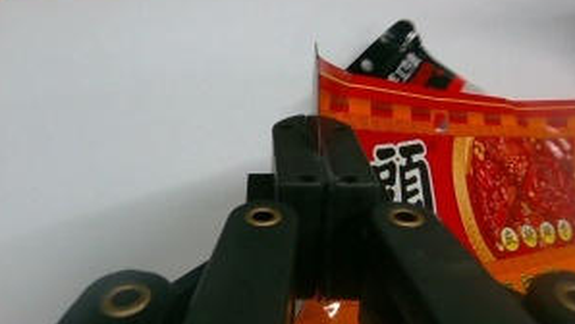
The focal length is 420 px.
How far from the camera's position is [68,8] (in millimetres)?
268

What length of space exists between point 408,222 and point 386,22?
296 millimetres

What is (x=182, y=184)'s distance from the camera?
0.205 meters

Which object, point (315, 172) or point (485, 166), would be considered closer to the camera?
point (315, 172)

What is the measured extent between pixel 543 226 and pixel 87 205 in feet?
0.623

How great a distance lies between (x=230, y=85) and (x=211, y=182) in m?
0.073

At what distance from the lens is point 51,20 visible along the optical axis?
0.847 feet

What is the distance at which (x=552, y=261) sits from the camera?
0.160 meters

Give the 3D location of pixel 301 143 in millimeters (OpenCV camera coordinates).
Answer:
(4, -5, 107)

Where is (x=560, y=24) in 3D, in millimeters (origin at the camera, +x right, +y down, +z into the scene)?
(260, -131, 403)

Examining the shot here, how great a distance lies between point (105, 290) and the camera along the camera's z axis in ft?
0.198

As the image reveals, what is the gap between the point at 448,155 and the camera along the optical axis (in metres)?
0.148

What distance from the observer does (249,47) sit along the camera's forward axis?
28.4 centimetres

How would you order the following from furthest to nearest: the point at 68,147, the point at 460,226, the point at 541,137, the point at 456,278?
the point at 68,147 → the point at 541,137 → the point at 460,226 → the point at 456,278

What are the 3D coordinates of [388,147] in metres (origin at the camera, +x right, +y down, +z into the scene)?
(0.034, -0.005, 0.143)

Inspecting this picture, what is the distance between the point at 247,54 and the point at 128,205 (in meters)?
0.133

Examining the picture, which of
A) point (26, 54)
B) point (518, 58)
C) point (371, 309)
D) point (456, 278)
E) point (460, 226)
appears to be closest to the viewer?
point (456, 278)

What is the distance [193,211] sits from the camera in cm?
19.8

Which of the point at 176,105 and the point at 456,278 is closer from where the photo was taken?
the point at 456,278

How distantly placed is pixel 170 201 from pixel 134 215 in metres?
0.018

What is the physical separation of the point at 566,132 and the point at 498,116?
0.037 metres

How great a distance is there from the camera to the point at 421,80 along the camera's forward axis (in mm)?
285
